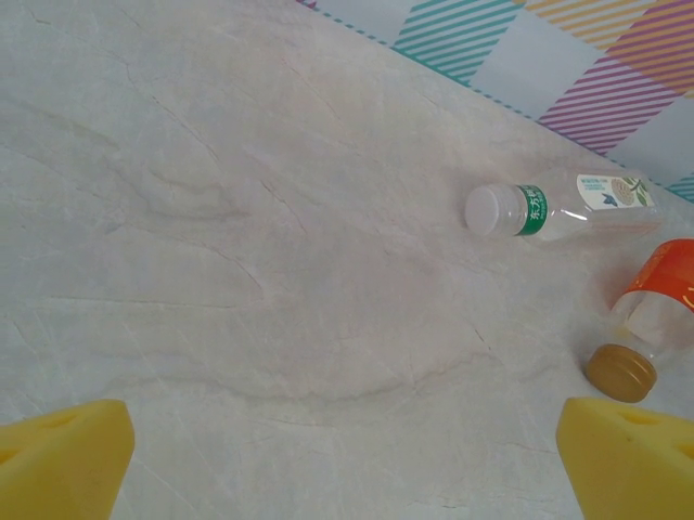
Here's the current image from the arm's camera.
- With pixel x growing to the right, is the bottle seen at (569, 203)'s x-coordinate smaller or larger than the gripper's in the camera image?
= larger
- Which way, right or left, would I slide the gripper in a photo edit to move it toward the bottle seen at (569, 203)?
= right
